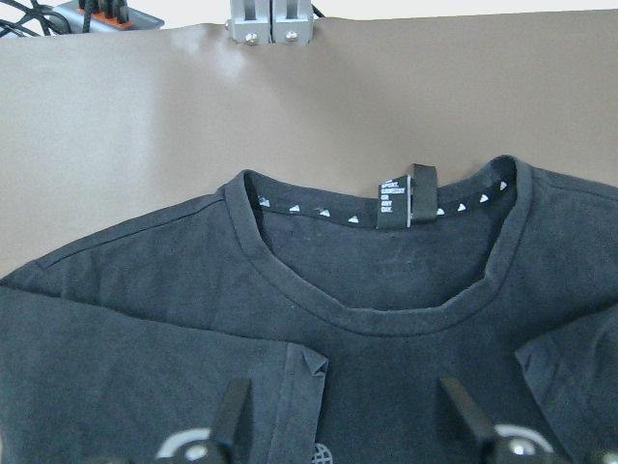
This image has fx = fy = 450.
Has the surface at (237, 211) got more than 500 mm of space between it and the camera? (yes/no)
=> No.
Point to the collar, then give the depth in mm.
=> (386, 319), 259 mm
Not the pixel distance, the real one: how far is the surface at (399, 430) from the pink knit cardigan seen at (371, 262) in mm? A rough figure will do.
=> Pink knit cardigan not found.
